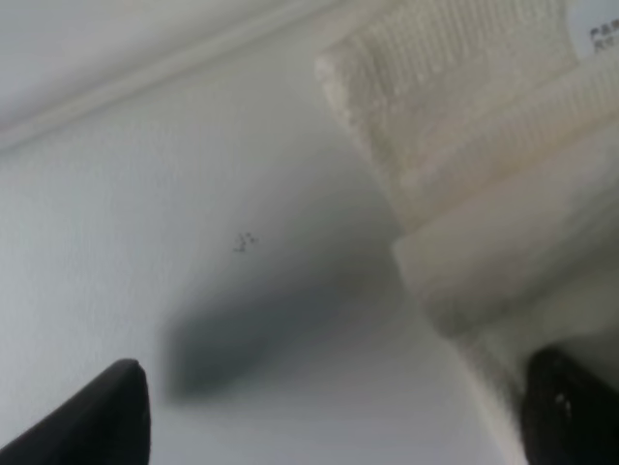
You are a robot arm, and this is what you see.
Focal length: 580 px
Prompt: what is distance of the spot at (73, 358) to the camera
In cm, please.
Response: Maybe 12.2 centimetres.

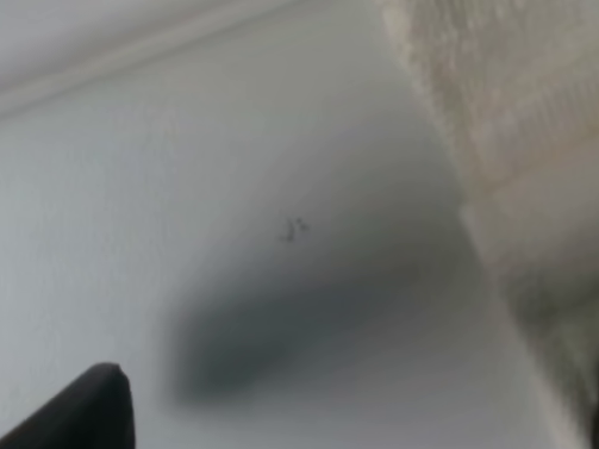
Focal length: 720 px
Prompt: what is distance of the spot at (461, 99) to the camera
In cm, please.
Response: Maybe 10.7 centimetres.

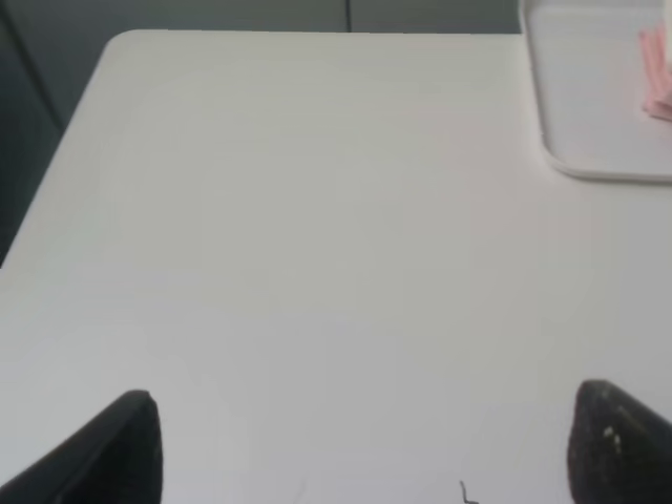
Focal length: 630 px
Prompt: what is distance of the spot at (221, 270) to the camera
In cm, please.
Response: Maybe 46.9 centimetres.

